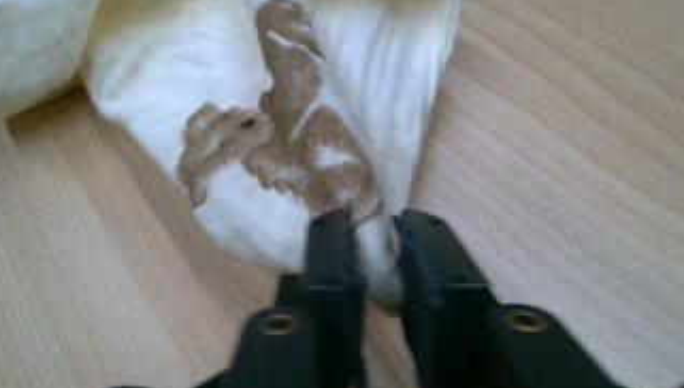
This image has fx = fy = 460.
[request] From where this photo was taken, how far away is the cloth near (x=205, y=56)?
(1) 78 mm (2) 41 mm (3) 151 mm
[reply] 3
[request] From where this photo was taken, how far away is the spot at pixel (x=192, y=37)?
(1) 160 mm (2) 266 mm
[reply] 1
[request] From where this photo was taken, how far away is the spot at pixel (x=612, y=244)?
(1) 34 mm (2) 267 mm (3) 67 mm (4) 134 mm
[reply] 4
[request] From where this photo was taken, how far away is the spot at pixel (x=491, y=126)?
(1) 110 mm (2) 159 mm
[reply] 2
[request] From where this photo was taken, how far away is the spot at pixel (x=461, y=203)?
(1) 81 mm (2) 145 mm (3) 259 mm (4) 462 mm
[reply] 2
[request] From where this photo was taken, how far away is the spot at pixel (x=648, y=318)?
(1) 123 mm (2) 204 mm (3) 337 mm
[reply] 1
